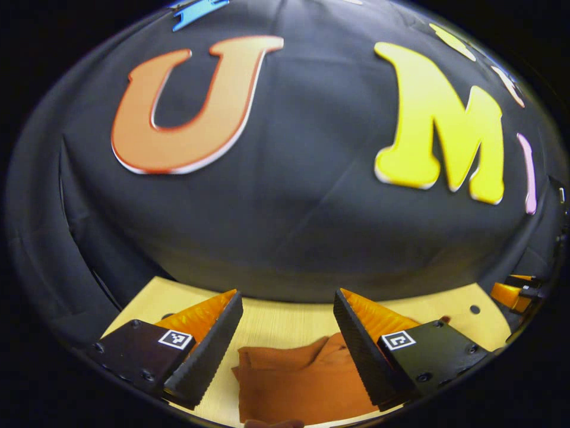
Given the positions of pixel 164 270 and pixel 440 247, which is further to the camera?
pixel 164 270

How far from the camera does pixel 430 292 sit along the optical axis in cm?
39.2

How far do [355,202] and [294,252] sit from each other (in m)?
0.140

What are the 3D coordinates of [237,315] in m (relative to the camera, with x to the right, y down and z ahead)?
(-0.037, 0.086, 0.122)

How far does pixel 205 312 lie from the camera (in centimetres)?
9.9

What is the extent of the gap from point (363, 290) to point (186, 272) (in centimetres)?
41.0

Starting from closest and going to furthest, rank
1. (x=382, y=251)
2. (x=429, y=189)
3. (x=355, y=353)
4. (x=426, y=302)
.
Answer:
(x=355, y=353)
(x=429, y=189)
(x=382, y=251)
(x=426, y=302)

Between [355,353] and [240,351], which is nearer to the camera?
[355,353]

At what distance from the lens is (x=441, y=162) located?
0.234m

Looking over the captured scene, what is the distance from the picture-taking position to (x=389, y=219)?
278 mm

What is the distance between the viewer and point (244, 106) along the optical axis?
0.765 ft

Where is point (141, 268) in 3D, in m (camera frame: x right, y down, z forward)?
(-0.429, 0.178, 0.423)

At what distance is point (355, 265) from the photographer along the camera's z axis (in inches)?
12.91

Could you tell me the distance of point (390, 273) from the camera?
1.089 ft

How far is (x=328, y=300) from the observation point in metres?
0.399

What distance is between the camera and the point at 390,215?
27.5 centimetres

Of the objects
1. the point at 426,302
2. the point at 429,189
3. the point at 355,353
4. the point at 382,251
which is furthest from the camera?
the point at 426,302

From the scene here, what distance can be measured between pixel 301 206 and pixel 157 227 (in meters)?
0.280

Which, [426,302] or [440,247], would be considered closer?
[440,247]

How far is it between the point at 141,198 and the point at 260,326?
0.392m

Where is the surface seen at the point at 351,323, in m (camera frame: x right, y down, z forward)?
(0.040, 0.075, 0.092)

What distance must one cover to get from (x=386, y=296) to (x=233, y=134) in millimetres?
498

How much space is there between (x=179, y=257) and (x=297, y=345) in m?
0.325
